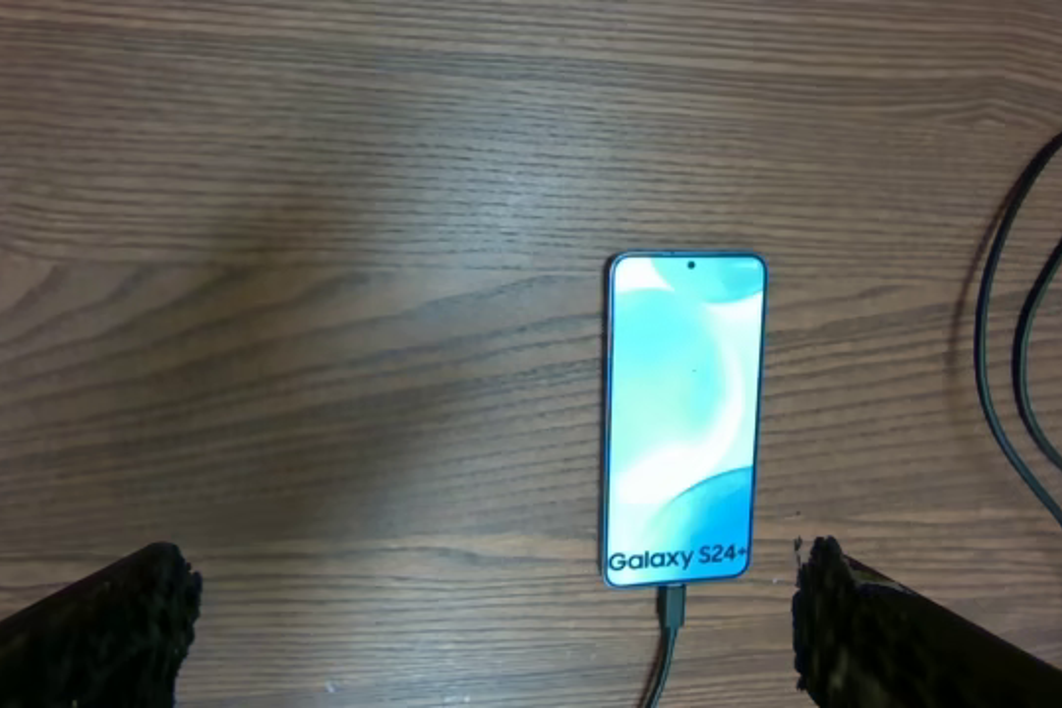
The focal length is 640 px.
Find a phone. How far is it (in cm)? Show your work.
Pixel: (687, 303)
Edges: (680, 582), (687, 252)
Size in pixels = √((687 − 680)² + (582 − 252)²) = 330 px
Real size ≈ 15.7 cm
Distance from the camera = focal length × real size ÷ size in pixels = 640 × 15.7 ÷ 330 = 30.4 cm
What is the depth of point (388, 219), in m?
0.269
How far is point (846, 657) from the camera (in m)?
0.085
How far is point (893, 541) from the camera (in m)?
0.337
